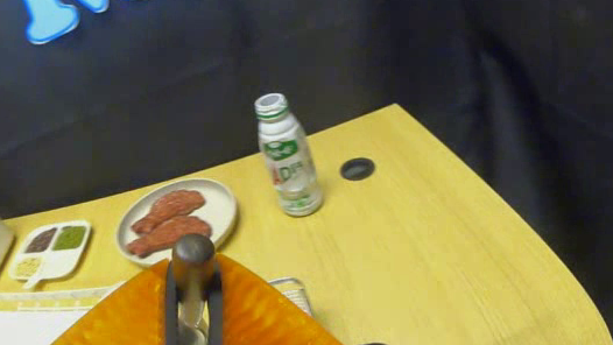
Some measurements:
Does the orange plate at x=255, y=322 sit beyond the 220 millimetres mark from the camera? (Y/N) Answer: N
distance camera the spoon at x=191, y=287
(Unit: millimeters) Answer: 120 millimetres
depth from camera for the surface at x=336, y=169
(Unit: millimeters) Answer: 626 millimetres
